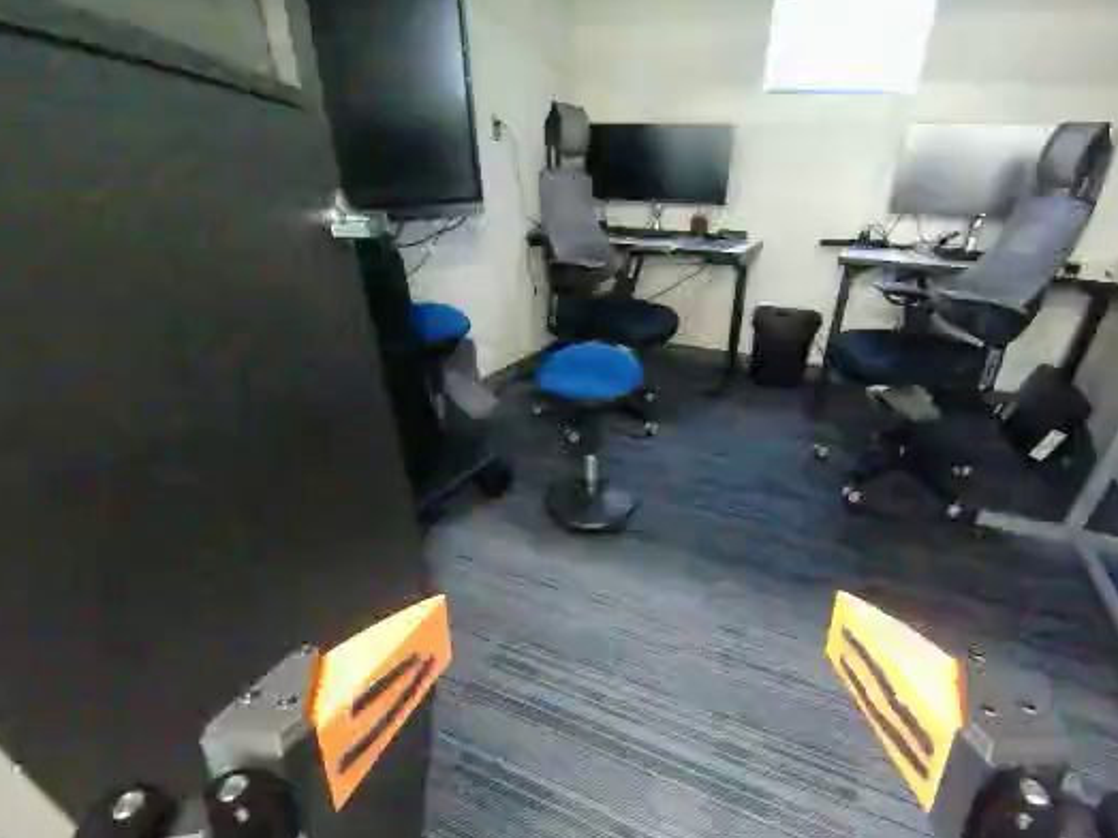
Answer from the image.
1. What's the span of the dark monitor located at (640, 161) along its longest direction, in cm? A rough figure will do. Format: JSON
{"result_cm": 77}
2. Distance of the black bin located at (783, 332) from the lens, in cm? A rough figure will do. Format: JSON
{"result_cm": 282}
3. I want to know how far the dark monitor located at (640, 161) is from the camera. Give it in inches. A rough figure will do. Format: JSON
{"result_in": 107}
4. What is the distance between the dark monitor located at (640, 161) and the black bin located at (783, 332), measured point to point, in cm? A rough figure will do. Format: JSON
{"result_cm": 120}
